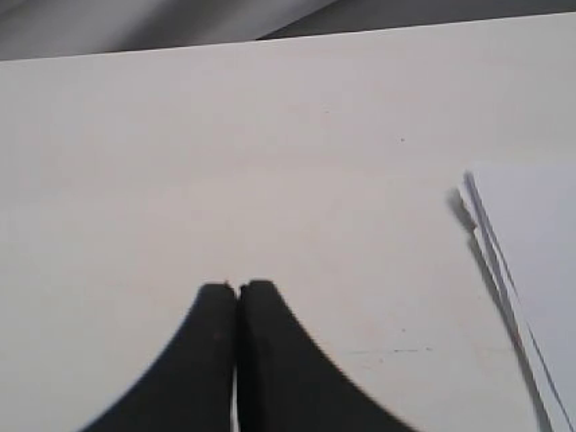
Which of these is closer to the viewer: the point at (443, 108) or the point at (189, 263)? The point at (189, 263) is the nearer one.
Depth estimate for the point at (70, 162), please. [metres] The depth is 0.492 m.
Tell me the distance from the camera to the point at (491, 339). [metres] Estimated at 0.340 m.
